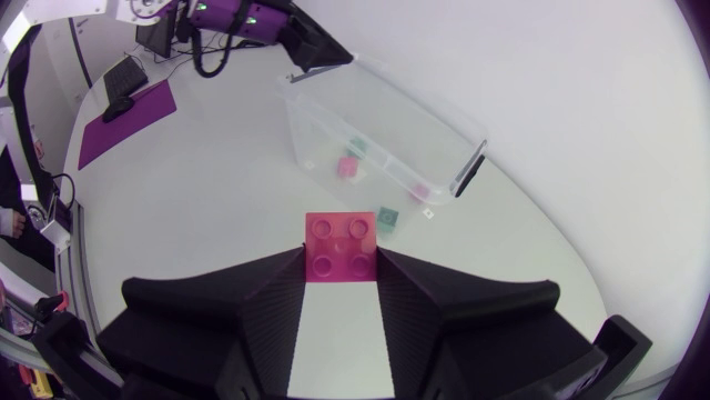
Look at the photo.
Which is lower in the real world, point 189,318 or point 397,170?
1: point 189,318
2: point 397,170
2

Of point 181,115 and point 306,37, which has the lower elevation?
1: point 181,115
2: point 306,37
1

